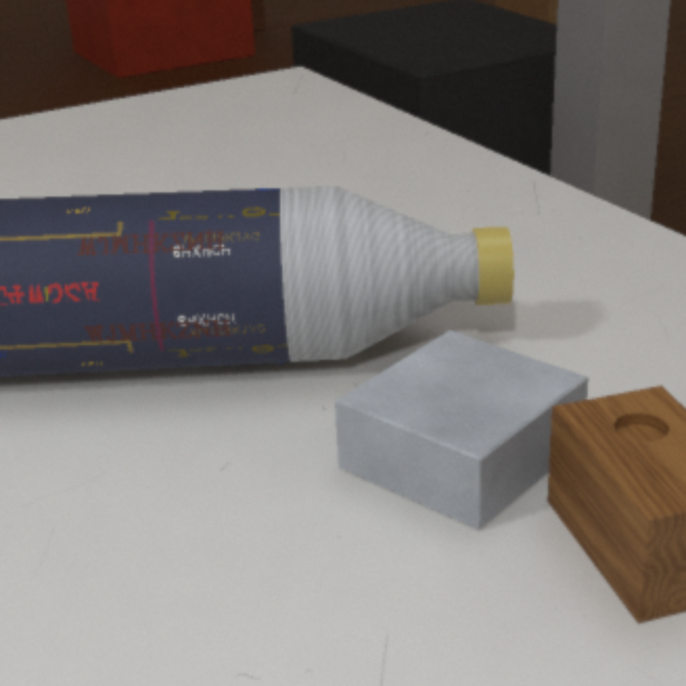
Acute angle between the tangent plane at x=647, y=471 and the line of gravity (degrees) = 90
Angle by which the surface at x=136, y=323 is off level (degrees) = 88
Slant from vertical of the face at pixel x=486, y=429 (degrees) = 90
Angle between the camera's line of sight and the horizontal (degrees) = 28
